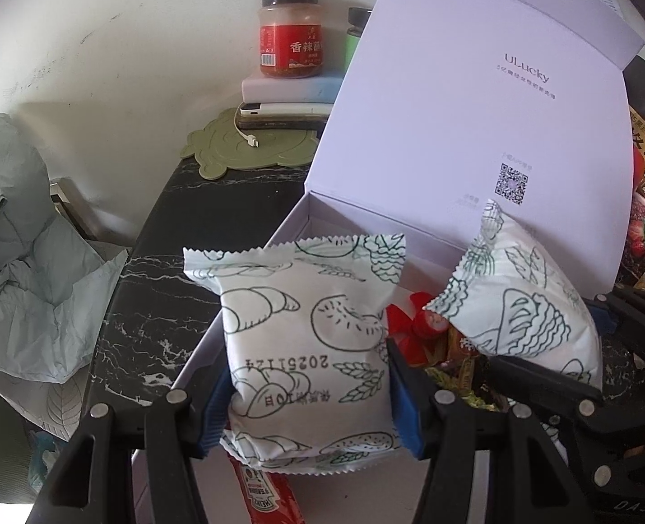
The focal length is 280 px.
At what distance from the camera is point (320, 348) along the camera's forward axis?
0.263 feet

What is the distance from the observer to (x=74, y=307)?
14.24 inches

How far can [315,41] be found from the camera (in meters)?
0.220

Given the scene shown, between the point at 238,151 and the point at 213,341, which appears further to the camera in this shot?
the point at 238,151

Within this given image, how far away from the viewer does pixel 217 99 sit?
32.3 cm

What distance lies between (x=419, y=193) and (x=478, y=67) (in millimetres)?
97

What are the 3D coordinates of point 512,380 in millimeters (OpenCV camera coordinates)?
(73, 45, 81)

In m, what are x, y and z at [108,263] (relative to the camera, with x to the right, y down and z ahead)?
(-0.429, 0.000, 0.436)

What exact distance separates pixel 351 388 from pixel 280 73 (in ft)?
0.966

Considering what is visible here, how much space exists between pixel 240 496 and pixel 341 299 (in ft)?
0.409

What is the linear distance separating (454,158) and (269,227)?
144 millimetres

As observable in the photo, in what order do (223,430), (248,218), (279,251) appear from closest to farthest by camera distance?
(223,430) < (279,251) < (248,218)

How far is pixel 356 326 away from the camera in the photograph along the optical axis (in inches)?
3.42

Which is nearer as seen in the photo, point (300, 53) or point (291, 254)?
point (291, 254)

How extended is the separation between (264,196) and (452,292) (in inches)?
7.44

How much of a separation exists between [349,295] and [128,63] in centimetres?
44.7

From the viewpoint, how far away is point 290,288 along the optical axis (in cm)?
9.2

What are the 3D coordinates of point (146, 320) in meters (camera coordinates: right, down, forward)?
(-0.124, 0.041, 0.164)

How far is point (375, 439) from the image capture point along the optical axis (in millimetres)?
77

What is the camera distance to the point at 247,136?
27.9cm

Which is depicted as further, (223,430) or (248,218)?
(248,218)

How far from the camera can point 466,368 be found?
0.112m

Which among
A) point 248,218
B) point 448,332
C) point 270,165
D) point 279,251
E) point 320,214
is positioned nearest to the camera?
point 279,251
